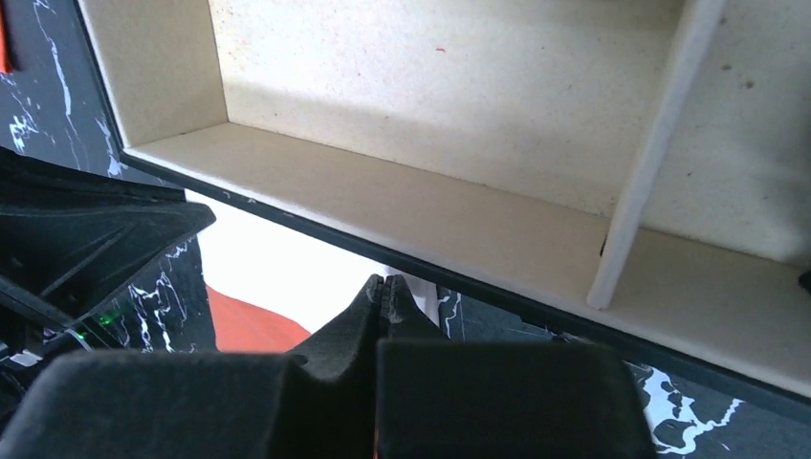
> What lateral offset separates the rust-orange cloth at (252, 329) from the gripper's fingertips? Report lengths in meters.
left 0.087
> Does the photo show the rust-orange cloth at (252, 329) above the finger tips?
no
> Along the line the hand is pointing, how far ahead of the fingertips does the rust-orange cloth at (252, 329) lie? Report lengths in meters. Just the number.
0.038
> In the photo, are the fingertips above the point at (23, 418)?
yes
